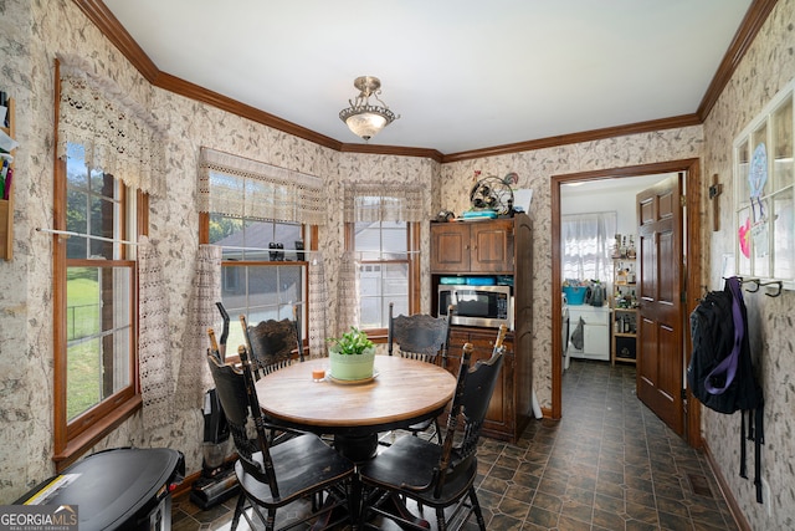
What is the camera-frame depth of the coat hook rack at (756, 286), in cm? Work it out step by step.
Opposite edges: (724, 283), (784, 289)
Real size parallel to the image plane: about 26.5 cm
Size in pixels = sqrt((784 - 724)^2 + (289 - 283)^2) = 60 px
Focal length: about 380 px
Depth = focal length * real size / size in pixels = 380 * 26.5 / 60 = 167.8 cm
